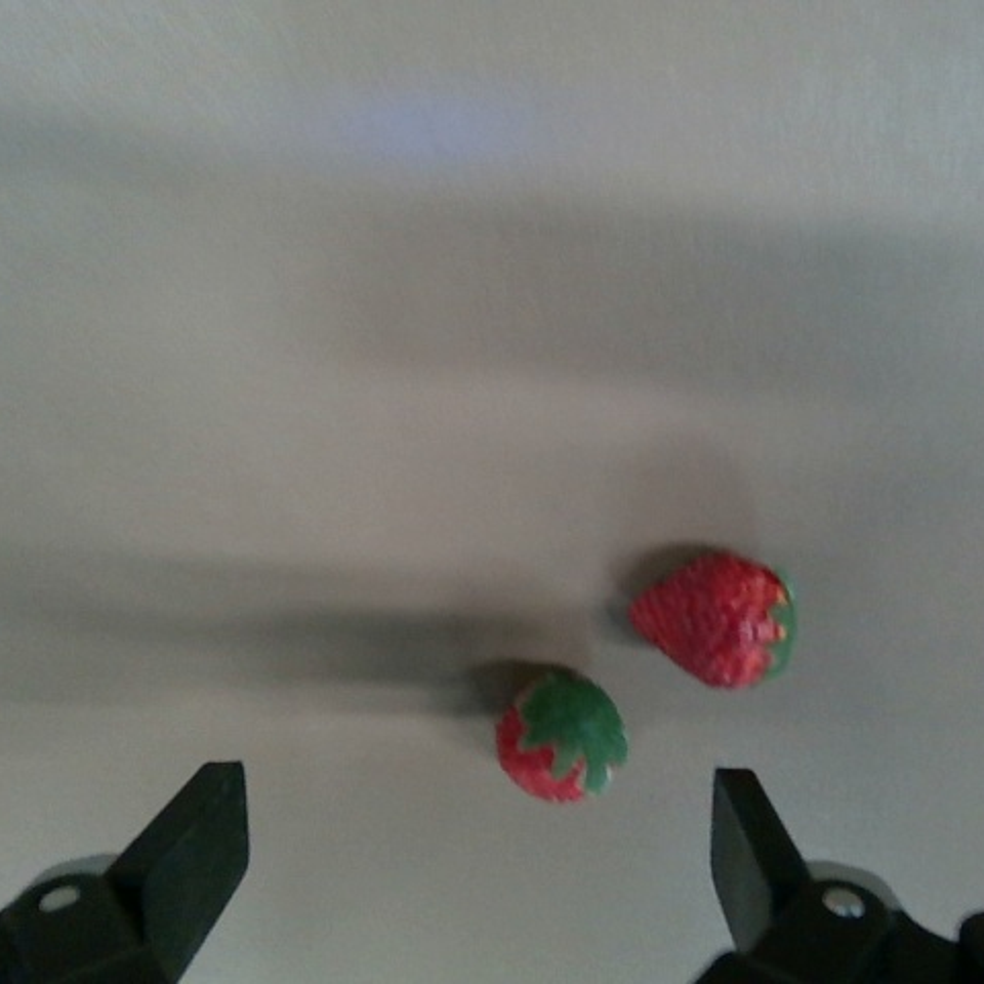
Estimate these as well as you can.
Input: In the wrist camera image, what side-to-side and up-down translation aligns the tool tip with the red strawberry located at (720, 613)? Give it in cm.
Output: 5.2 cm to the right, 3.1 cm up.
